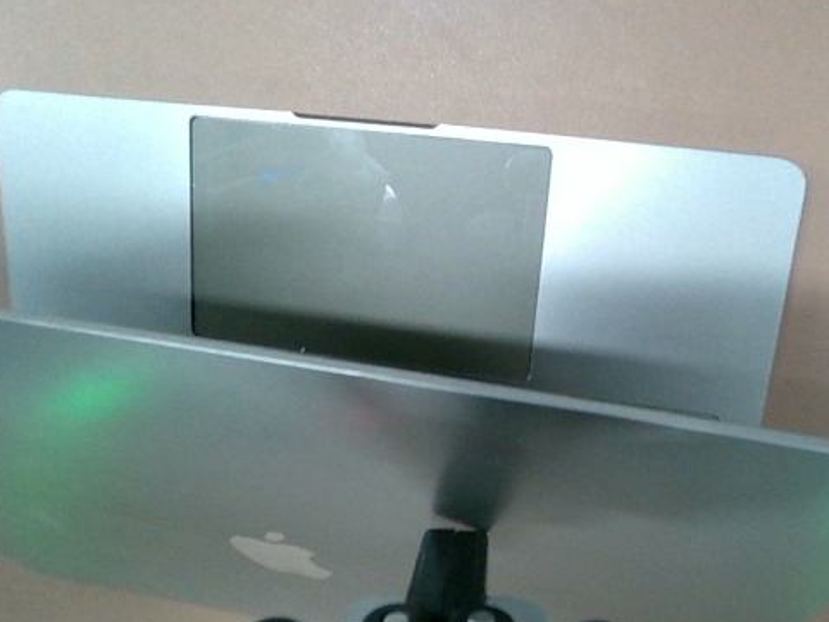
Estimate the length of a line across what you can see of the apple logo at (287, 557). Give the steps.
True span ≈ 2.8 cm
Endpoints: (243, 536), (328, 578)
Apparent span = sqrt((328 - 243)^2 + (578 - 536)^2) = 95 px
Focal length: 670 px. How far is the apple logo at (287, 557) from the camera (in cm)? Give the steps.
Distance = focal length * true span / apparent span = 670 * 2.8 / 95 = 19.7 cm
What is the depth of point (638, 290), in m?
0.235
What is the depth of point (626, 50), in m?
0.226
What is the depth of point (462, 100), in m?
0.237
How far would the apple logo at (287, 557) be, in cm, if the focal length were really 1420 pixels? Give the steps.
Distance = focal length * true span / apparent span = 1420 * 2.8 / 95 = 41.9 cm
